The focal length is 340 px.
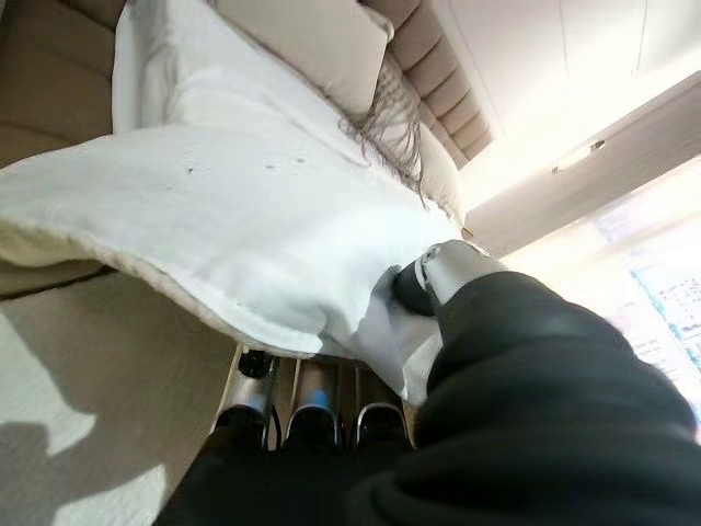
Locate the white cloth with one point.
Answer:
(253, 241)

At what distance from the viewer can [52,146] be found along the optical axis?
41.9 cm
